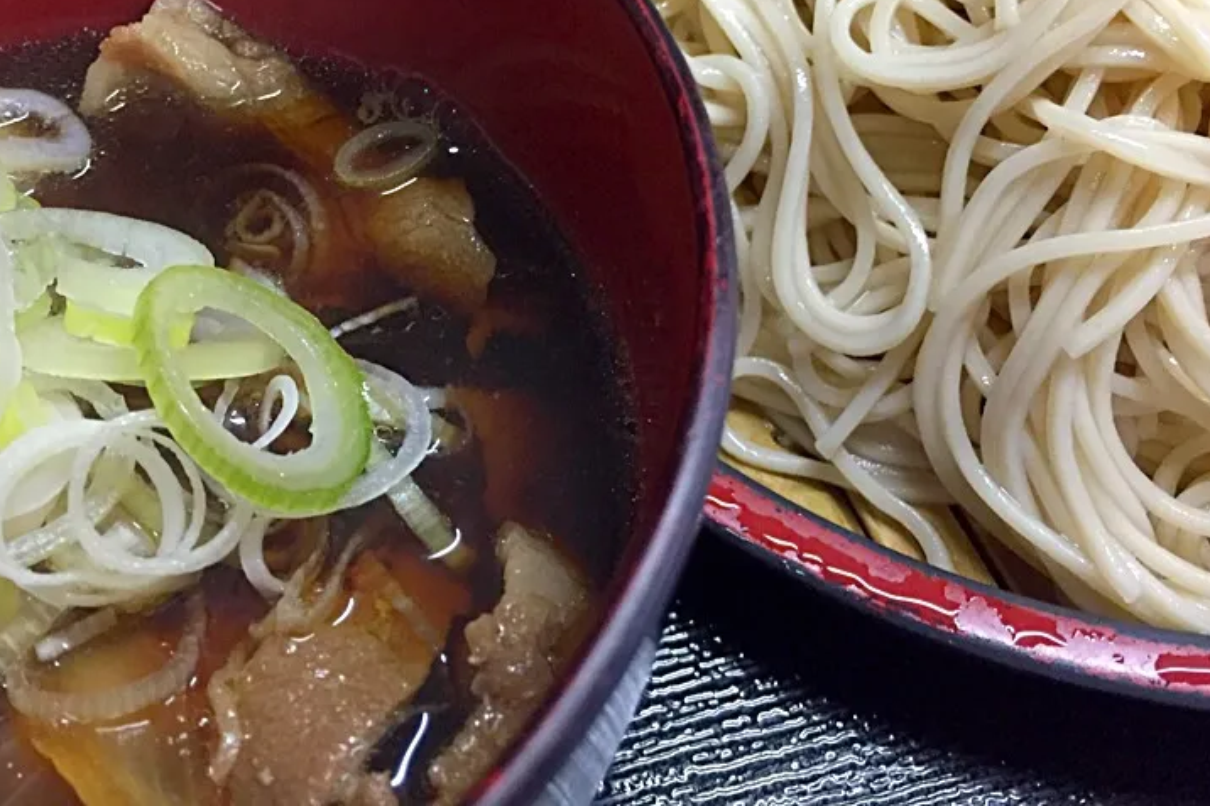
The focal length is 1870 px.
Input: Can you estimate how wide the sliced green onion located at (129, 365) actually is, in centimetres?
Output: 1.2 cm
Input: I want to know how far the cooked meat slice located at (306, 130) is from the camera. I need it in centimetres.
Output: 21.9 cm
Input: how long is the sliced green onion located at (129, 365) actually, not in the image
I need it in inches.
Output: 1.0 in
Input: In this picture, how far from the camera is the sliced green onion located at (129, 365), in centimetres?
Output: 18.0 cm
